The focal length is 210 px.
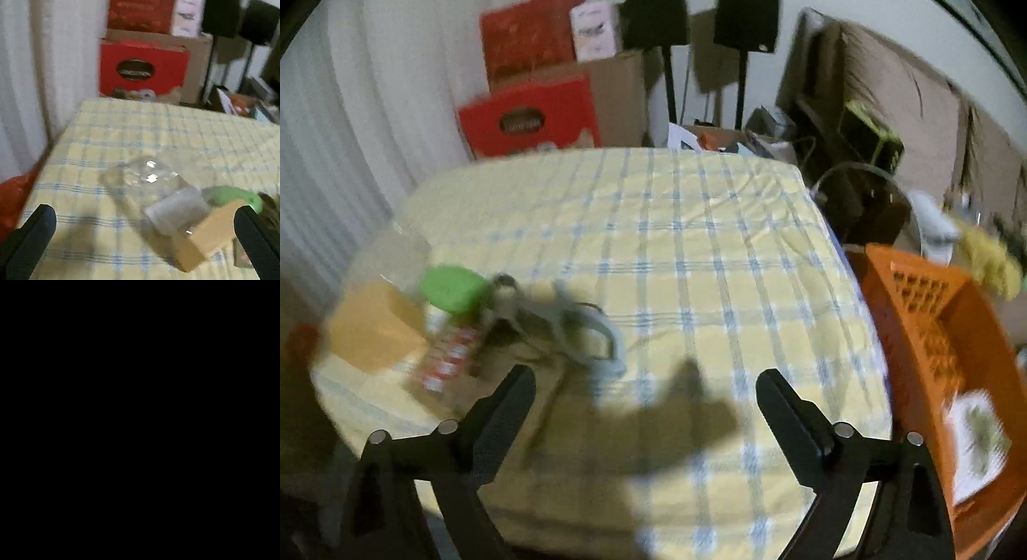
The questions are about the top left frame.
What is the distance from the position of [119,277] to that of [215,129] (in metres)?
0.320

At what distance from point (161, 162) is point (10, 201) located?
10.64 inches

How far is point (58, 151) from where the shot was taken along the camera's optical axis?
317 mm

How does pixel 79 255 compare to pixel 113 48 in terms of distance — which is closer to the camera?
pixel 79 255

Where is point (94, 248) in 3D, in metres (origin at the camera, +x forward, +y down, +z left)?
(0.206, 0.117, 0.050)

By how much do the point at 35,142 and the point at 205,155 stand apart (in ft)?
1.109

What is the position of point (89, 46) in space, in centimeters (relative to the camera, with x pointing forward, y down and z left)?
(45.9, -22.0, 12.0)

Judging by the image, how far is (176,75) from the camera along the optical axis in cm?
67.3

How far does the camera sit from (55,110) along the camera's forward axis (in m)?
0.383

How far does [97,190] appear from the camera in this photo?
0.269 meters

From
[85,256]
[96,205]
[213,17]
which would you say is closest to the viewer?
[85,256]

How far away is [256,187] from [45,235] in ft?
1.013

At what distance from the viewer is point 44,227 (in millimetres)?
88

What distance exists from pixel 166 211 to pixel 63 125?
0.264 m

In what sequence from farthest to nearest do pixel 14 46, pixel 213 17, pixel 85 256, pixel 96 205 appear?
pixel 213 17
pixel 14 46
pixel 96 205
pixel 85 256

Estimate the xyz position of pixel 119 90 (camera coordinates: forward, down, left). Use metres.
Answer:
(0.691, -0.163, 0.068)

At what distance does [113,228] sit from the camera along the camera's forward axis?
0.229 m

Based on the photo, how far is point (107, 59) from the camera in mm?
622

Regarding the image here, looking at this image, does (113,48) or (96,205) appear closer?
(96,205)

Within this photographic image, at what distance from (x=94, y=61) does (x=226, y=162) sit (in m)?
0.395

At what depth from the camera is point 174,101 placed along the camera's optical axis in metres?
0.731

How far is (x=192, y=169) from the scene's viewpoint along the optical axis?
12.31 inches

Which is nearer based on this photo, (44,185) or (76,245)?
(76,245)
